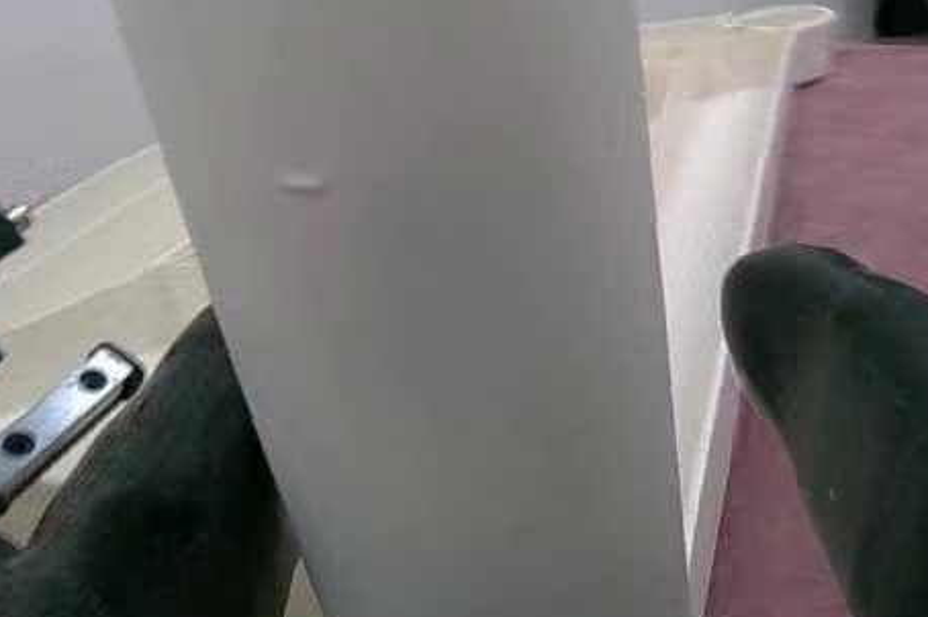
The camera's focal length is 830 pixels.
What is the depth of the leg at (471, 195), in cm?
6.4
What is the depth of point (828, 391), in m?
0.077
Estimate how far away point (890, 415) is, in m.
0.068
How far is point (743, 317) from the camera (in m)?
0.098
